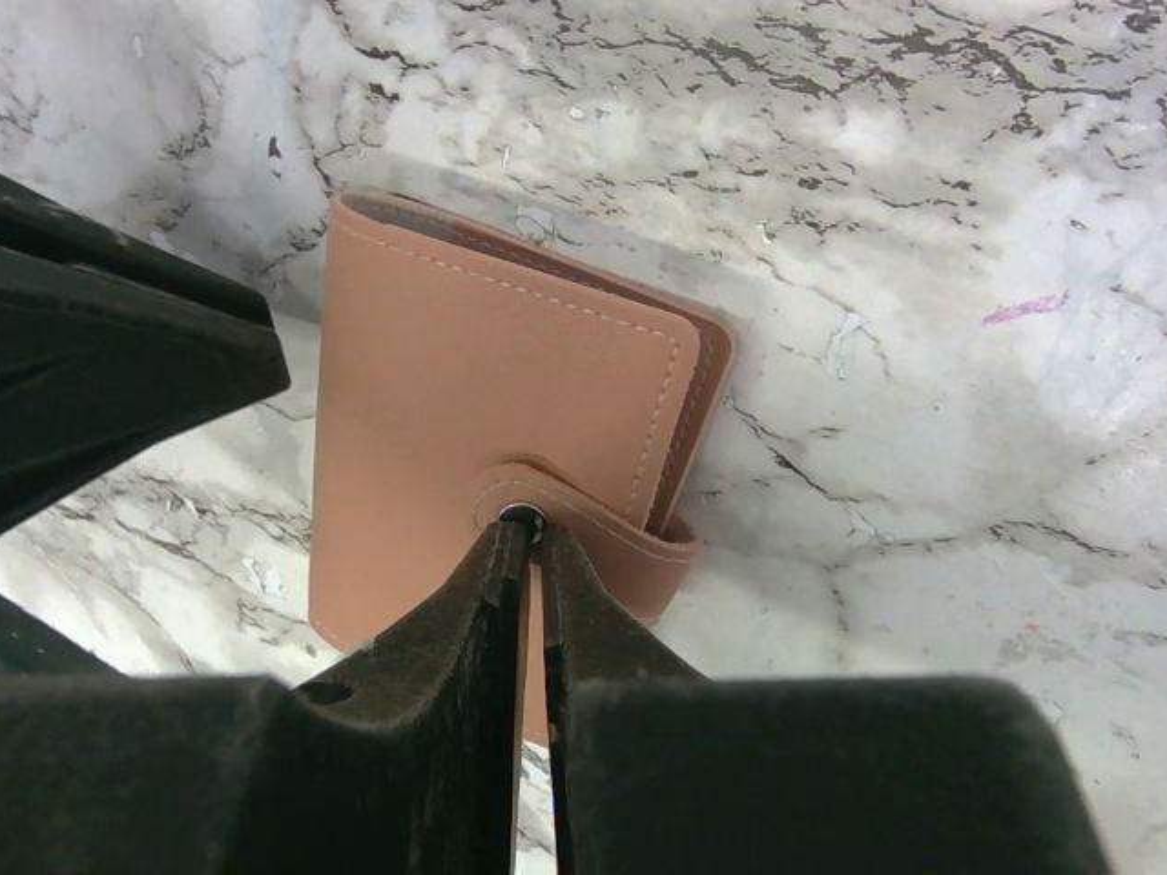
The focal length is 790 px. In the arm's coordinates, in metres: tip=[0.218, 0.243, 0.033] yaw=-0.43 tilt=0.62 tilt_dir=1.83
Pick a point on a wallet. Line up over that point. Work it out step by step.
Wallet: pixel (522, 374)
Spot straight below the gripper: (580, 493)
Offset right in the picture: about -0.004 m
Offset up in the picture: about 0.031 m
Picture right, in the arm's axes = (cos(yaw), sin(yaw)) = (cos(-0.43), sin(-0.43)) = (0.909, -0.417)
Picture up, in the arm's axes = (-sin(yaw), cos(yaw)) = (0.417, 0.909)
Move = offset right * picture right + offset up * picture up = -0.004 * (0.909, -0.417) + 0.031 * (0.417, 0.909) = (0.009, 0.030) m
Target = tip + move = (0.218, 0.243) + (0.009, 0.030) = (0.227, 0.273) m
Distance to move = sqrt(0.009^2 + 0.030^2) = 0.031 m
Already lined up (within 0.02 m)? 0.031 >= 0.02, so no
